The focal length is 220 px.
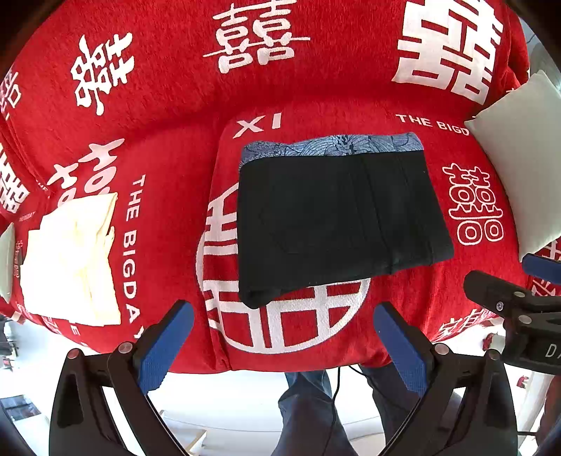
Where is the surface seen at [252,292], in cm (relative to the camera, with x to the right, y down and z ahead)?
(-3.6, 6.8, 27.1)

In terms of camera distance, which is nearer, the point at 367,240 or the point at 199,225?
the point at 367,240

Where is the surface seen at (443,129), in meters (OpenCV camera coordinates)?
(0.373, -0.252, 0.342)

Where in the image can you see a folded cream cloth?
[74, 260]

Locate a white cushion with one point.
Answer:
[522,165]

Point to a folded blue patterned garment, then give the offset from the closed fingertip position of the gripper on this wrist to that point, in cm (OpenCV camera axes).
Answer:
[330, 146], offset (7.6, -17.6, 17.0)

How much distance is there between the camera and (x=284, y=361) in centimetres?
30.0

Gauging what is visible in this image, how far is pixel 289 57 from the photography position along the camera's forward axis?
329 mm

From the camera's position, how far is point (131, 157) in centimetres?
43.7

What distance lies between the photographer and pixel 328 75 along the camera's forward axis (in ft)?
1.233

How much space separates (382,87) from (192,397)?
1.477 meters

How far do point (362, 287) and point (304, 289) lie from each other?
8.3 centimetres

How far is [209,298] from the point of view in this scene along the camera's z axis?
0.321 m

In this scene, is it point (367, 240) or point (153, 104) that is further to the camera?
point (153, 104)

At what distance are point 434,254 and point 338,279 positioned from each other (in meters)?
0.132

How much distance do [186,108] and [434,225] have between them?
54.8 cm

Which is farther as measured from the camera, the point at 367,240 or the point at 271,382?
the point at 271,382

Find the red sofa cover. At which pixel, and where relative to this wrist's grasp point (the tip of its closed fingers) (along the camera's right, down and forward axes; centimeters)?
[175, 147], offset (-24.2, -24.8, 30.0)

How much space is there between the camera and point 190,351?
12.33 inches

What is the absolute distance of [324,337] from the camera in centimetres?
29.1

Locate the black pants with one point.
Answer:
[337, 218]

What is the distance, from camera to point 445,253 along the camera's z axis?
22.2cm
